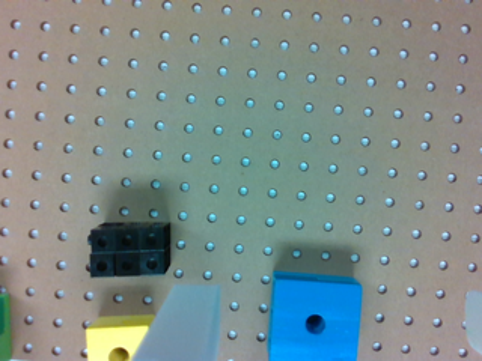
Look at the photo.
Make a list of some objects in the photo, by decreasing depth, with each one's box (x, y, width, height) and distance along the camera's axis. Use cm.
- green block: [0, 293, 12, 68]; 39.8 cm
- blue block: [268, 271, 95, 90]; 39.4 cm
- yellow block: [86, 314, 69, 47]; 37.5 cm
- black block: [90, 253, 26, 24]; 36.7 cm
- black block: [116, 226, 26, 27]; 36.7 cm
- black block: [89, 224, 28, 29]; 36.6 cm
- black block: [140, 248, 30, 27]; 36.6 cm
- black block: [114, 251, 26, 26]; 36.5 cm
- black block: [140, 223, 30, 28]; 36.4 cm

